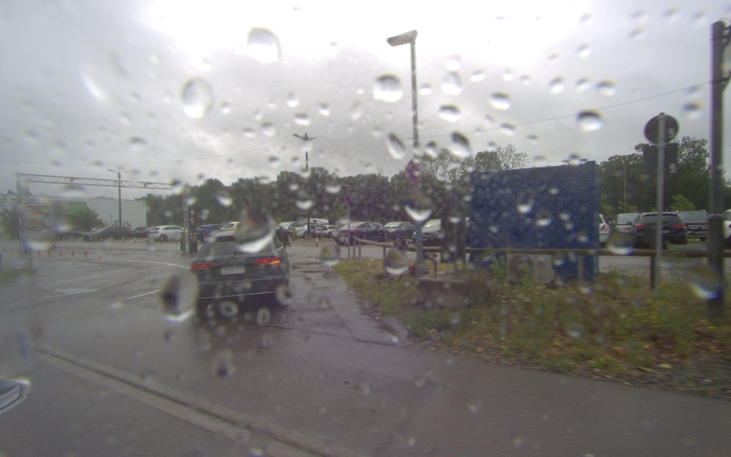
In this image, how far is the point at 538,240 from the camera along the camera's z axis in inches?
302

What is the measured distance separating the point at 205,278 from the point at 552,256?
6.29m

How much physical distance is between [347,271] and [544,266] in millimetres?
5594

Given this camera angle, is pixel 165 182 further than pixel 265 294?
Yes

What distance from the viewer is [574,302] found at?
504 cm

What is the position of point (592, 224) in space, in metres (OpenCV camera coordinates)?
(4.28, -0.07, 7.12)

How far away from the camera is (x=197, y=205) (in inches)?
791

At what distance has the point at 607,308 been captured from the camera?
4.99 metres

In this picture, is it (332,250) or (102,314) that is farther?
(332,250)

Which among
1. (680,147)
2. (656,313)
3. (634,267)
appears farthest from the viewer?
(634,267)

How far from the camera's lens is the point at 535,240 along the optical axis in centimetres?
770

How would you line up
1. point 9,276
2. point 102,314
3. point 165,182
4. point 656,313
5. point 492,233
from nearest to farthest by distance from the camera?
1. point 656,313
2. point 102,314
3. point 492,233
4. point 9,276
5. point 165,182

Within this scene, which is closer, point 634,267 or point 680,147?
point 680,147

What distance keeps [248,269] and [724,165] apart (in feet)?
21.4

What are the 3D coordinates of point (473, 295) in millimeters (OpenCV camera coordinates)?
(1673, 998, 5828)

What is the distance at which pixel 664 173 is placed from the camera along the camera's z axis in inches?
218

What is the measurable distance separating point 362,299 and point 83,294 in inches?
267

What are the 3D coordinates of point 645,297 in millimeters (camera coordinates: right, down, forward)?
(3866, 916, 5196)

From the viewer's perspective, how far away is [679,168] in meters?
5.51

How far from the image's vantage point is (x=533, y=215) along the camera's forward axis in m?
7.70

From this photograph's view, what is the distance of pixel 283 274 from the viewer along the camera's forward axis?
21.7ft

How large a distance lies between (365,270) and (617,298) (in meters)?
6.27

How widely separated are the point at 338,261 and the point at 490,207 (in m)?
6.73
